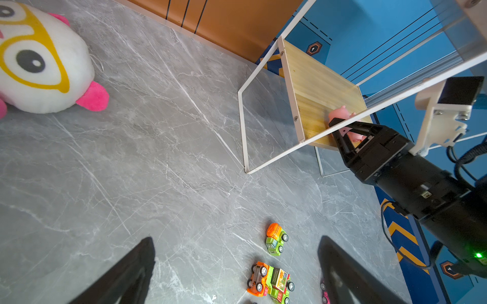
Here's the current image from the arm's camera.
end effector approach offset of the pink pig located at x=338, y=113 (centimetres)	22.3
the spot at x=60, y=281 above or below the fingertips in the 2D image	below
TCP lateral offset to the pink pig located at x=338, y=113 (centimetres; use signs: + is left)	-17.2
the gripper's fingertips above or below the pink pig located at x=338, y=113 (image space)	below
